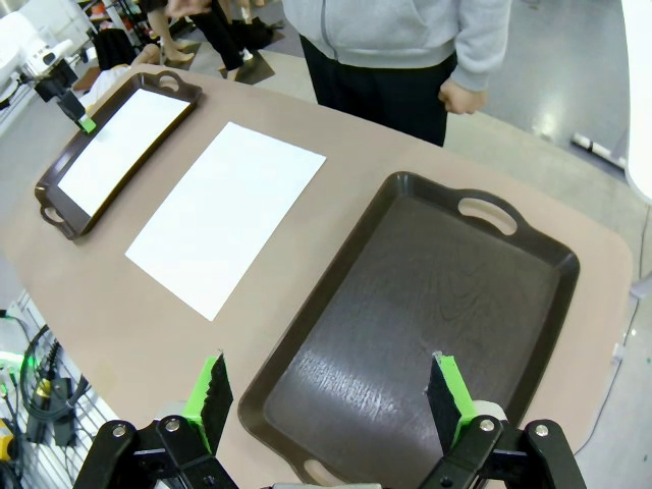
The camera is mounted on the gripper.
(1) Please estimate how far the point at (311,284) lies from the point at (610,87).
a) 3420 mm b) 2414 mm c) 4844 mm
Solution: b
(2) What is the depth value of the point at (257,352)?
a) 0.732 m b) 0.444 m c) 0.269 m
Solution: b
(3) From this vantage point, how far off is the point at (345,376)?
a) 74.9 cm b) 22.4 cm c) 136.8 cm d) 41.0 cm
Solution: d
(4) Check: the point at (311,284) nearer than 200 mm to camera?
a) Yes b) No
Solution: b
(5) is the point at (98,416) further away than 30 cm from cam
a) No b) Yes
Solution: b
